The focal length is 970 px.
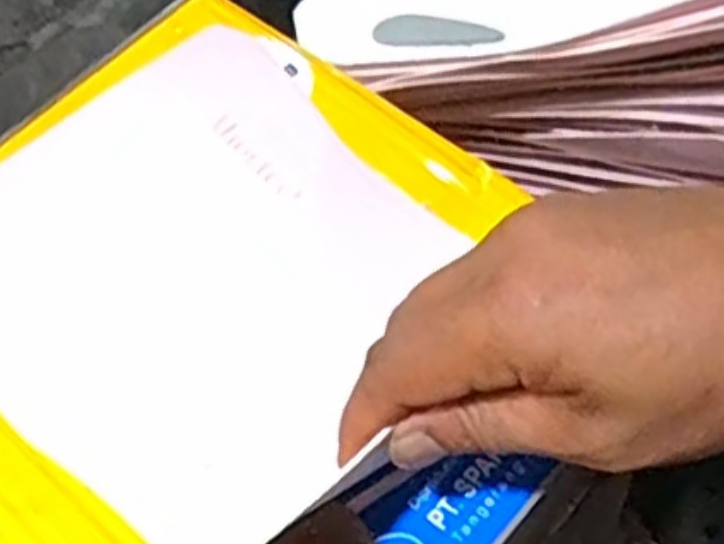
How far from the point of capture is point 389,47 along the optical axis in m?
0.541

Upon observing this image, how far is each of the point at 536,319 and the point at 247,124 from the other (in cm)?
20.4

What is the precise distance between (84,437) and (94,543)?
0.040 meters

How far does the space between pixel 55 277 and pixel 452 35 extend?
0.879ft

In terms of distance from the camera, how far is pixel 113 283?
0.375m

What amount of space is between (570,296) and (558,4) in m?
0.390

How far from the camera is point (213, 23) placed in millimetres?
427

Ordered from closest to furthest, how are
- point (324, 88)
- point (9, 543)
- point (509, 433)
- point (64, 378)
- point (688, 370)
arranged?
point (688, 370), point (509, 433), point (9, 543), point (64, 378), point (324, 88)

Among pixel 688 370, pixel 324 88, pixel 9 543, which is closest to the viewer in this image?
pixel 688 370

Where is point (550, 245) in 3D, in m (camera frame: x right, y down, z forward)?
(0.047, -0.007, 0.242)

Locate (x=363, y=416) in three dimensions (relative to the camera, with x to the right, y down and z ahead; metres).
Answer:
(0.000, 0.041, 0.278)

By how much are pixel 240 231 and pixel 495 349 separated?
167 mm

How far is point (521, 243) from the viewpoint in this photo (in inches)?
9.65

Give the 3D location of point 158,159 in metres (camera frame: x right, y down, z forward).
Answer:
(-0.084, -0.046, 0.397)

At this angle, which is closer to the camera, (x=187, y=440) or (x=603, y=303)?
(x=603, y=303)

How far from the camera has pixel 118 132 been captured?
40.1cm

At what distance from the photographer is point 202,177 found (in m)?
0.393

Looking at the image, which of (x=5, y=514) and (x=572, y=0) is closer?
(x=5, y=514)

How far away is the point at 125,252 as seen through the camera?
38.0 centimetres

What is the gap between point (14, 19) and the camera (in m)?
0.766

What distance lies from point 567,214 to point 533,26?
358 millimetres

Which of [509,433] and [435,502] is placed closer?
[509,433]

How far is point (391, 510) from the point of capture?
32.5 cm
